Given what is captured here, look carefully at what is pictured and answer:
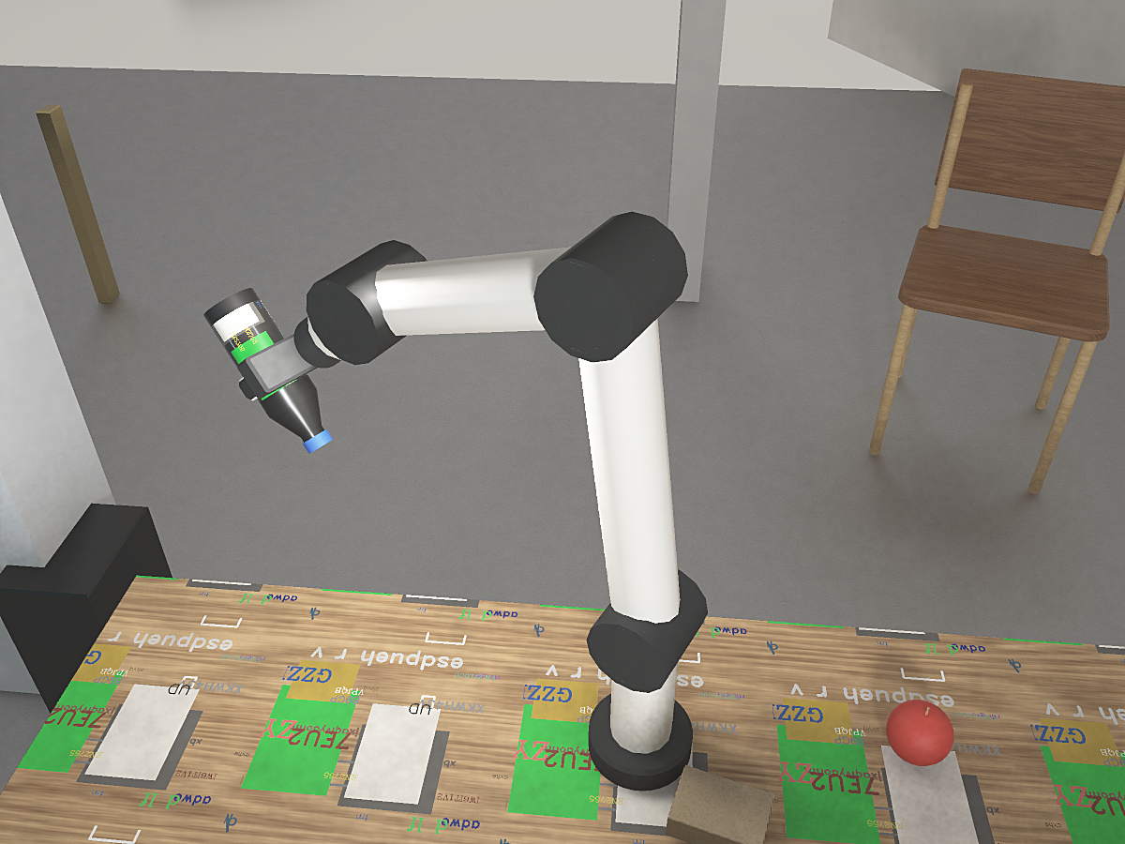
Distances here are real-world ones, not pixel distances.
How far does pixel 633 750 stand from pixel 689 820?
0.090 metres

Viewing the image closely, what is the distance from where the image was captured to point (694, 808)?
958 millimetres

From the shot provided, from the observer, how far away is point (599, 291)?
0.693 metres

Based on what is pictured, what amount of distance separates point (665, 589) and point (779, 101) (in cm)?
421.1

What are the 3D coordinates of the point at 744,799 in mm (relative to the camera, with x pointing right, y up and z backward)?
(182, -376, -966)

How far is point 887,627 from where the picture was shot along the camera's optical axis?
2012 mm

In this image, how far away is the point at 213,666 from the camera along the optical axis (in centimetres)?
114.1

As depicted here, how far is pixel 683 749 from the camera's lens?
39.69 inches

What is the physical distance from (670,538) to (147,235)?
10.419 feet

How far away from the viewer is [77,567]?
1.657 m

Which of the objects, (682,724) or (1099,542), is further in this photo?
(1099,542)

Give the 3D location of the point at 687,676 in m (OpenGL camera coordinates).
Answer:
(0.145, -0.296, -1.127)

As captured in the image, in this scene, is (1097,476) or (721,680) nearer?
(721,680)

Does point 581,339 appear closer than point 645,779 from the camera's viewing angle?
Yes

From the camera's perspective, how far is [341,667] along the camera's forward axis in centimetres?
114.0

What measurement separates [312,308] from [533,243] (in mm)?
2612

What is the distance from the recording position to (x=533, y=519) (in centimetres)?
228.0
